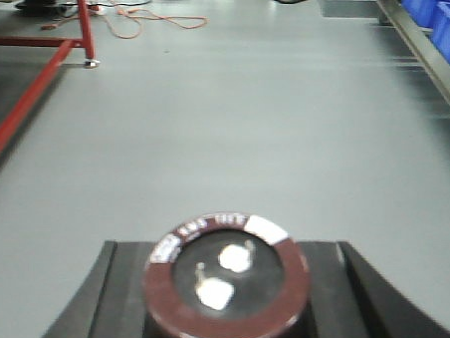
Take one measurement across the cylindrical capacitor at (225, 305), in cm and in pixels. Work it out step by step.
Real size: about 2.9 cm
Endpoints: (146, 305), (305, 305)
Size in the image = 305 - 146 = 159 px
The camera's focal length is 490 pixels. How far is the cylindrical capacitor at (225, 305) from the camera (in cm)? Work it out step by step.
Distance from the camera = focal length * real size / size in the image = 490 * 2.9 / 159 = 8.9 cm
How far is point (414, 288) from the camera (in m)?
1.406
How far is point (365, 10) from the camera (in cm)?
302.1
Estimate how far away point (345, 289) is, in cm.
10.2
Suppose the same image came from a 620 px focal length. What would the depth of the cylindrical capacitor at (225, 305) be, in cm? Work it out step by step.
Distance from the camera = focal length * real size / size in the image = 620 * 2.9 / 159 = 11.3 cm
